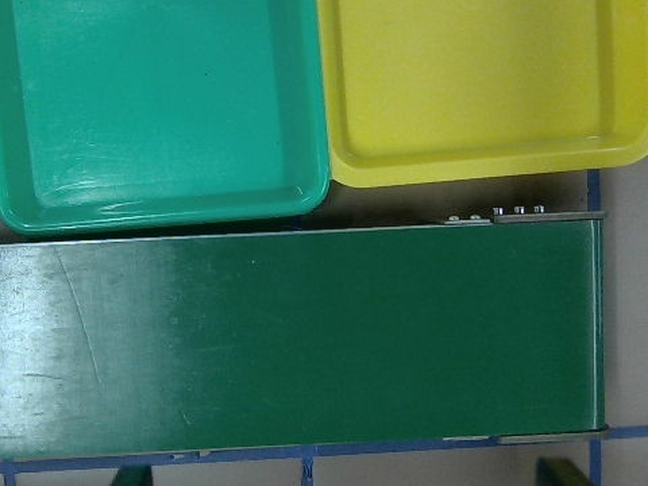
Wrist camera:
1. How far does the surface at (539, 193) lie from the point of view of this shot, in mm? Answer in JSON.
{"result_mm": 507}
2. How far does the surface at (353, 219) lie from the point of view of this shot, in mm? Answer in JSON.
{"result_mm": 501}
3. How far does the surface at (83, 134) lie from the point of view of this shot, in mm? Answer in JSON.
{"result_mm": 480}
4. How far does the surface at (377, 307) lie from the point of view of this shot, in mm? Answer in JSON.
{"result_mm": 440}
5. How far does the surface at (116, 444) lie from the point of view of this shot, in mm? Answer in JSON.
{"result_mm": 442}
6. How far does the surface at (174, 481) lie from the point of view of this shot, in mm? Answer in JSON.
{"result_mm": 509}
